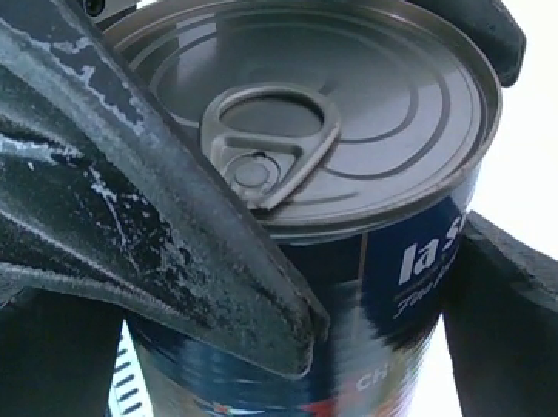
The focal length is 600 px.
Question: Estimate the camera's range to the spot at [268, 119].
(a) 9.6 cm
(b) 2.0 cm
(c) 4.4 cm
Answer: a

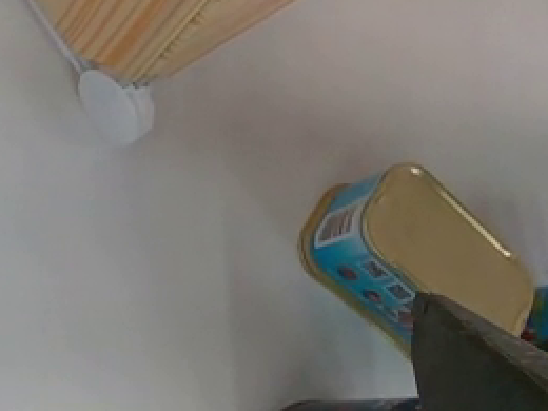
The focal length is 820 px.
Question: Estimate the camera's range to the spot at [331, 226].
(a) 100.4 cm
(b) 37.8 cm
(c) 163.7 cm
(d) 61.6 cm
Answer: b

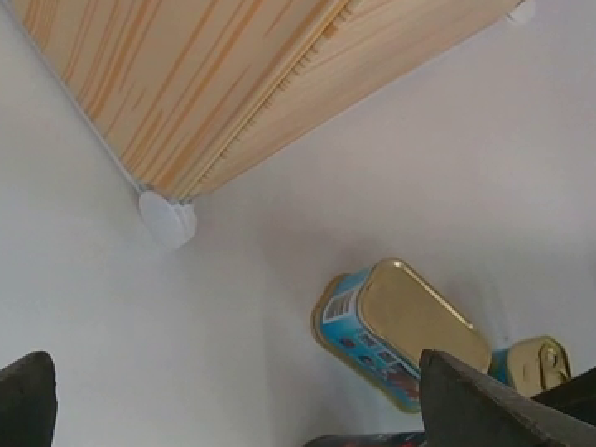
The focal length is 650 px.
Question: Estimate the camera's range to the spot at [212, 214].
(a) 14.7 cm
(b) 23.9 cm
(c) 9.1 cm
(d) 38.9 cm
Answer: d

